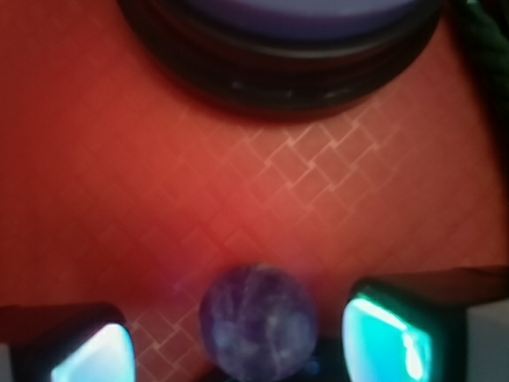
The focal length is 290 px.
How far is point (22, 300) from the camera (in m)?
0.08
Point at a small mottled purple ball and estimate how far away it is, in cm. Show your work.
Location: (258, 313)
Edge pixels: (201, 331), (316, 316)
Size in the image = sqrt((316 - 201)^2 + (331 - 316)^2) = 116 px
True size: about 2.5 cm
Distance from the camera = focal length * true size / size in the image = 290 * 2.5 / 116 = 6.2 cm
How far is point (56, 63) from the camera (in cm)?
7.4
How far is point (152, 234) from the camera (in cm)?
7.7
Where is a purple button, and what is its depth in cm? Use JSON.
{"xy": [291, 19], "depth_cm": 4.7}
